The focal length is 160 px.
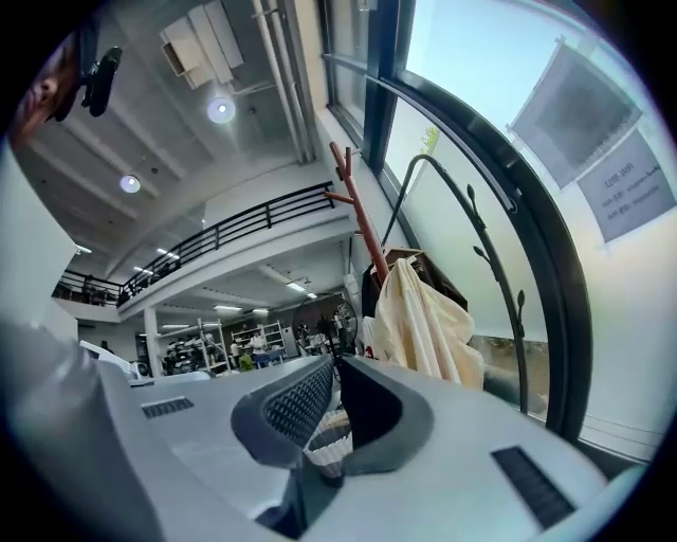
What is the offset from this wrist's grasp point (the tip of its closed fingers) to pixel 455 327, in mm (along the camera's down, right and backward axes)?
(54, 249, -171)

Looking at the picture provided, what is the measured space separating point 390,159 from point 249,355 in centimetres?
684.1

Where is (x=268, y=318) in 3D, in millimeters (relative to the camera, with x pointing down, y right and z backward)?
(1617, -2656, -5710)

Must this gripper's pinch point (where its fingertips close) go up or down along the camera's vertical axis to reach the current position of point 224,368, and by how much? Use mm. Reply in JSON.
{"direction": "down", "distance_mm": 2100}

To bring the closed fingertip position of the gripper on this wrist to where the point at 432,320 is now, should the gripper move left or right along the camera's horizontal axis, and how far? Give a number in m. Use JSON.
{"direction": "right", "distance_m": 0.192}

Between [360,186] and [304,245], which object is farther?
[304,245]

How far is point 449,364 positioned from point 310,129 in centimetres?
413.3

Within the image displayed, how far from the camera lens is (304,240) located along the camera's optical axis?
2.630 meters

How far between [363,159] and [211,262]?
10.249 ft

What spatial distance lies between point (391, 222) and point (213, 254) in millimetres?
3246

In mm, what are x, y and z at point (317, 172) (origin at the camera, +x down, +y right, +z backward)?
(-2430, -468, -3346)

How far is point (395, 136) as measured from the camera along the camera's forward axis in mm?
1125

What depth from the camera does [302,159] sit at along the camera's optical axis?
131.70 inches

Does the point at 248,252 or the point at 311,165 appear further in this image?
the point at 311,165

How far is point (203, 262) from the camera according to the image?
2619 mm

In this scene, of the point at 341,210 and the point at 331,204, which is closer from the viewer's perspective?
the point at 341,210

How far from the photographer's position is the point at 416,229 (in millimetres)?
1379

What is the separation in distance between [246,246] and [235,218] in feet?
3.704

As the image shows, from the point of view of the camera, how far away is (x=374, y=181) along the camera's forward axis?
5.215ft

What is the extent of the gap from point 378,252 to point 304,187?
345.1 centimetres

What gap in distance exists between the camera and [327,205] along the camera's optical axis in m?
3.007

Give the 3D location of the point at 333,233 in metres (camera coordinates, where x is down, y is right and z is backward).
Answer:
(-0.710, -0.069, -2.630)

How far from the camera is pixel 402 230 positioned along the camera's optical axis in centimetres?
142.9

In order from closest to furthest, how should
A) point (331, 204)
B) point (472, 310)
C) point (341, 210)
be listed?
point (472, 310) → point (341, 210) → point (331, 204)

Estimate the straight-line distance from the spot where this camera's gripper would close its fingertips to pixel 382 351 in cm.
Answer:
25.9

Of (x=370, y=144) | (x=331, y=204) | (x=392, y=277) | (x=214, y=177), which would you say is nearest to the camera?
(x=392, y=277)

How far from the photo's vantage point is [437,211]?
1.021 m
